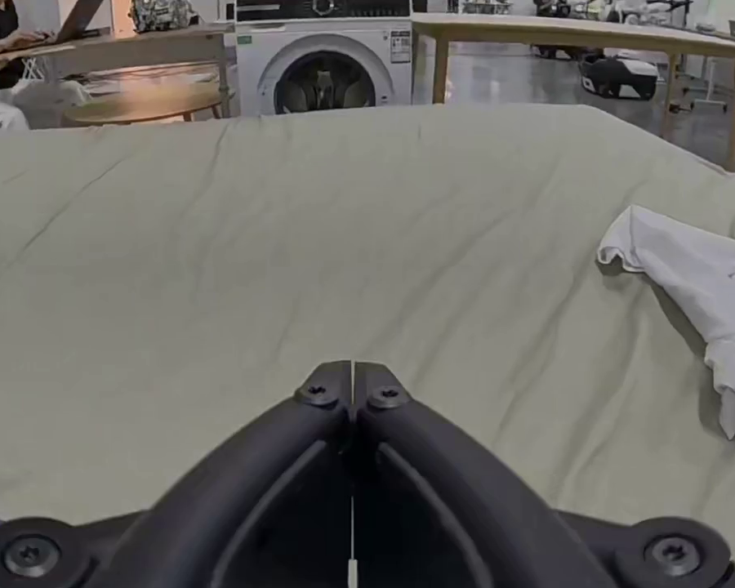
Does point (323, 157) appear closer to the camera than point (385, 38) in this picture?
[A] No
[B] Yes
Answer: [B]
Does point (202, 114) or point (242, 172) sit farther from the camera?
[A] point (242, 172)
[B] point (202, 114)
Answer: [B]
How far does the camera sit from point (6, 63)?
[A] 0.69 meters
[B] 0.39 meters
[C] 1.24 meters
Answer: [C]
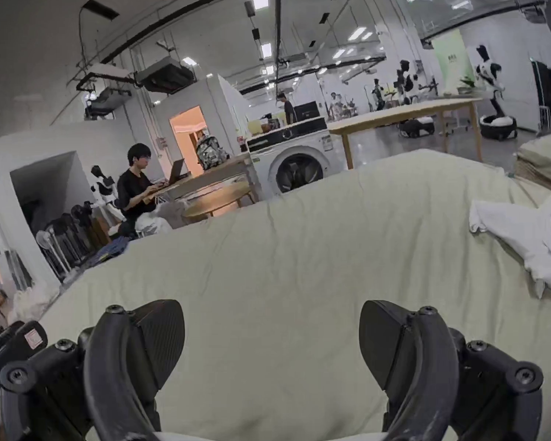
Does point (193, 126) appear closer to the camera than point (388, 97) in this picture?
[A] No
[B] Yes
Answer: [A]
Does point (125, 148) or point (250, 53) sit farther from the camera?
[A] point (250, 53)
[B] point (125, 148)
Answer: [A]
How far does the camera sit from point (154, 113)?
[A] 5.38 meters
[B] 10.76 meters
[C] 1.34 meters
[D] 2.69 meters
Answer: [A]
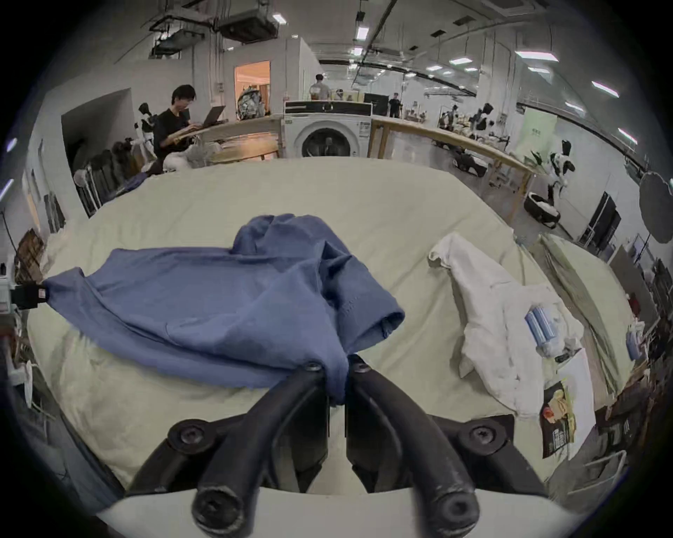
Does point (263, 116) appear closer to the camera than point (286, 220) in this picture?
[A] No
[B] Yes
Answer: [A]
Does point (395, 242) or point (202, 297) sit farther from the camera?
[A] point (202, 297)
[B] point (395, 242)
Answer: [B]
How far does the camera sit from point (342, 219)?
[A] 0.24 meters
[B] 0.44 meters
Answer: [B]
